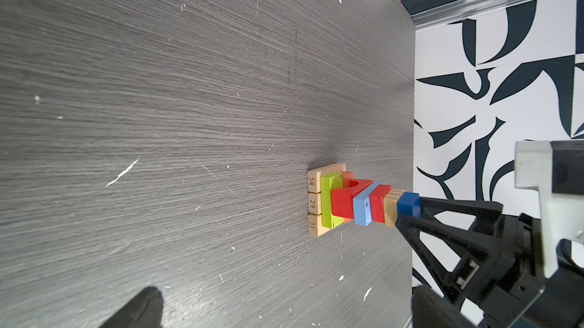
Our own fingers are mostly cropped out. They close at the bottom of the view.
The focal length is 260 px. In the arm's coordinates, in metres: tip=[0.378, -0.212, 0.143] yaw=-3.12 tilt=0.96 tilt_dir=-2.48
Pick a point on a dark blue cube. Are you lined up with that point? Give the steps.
Dark blue cube: pixel (408, 203)
Spot straight below the gripper: (143, 240)
Gap right in the image ≈ 0.205 m
Gap up in the image ≈ 0.014 m
Image right, in the arm's axes = (cos(yaw), sin(yaw)) = (cos(-3.12), sin(-3.12)) = (-1.000, -0.022)
Image up, in the arm's axes = (-sin(yaw), cos(yaw)) = (0.022, -1.000)
Move = gap right × image right + gap up × image up = 0.205 × (-1.000, -0.022) + 0.014 × (0.022, -1.000) = (-0.205, -0.019) m
New position = tip + move = (0.378, -0.212) + (-0.205, -0.019) = (0.173, -0.231) m
Distance to move = √((-0.205)² + (-0.019)²) = 0.206 m
Lined up (within 0.02 m)? 0.206 ≥ 0.02, so no
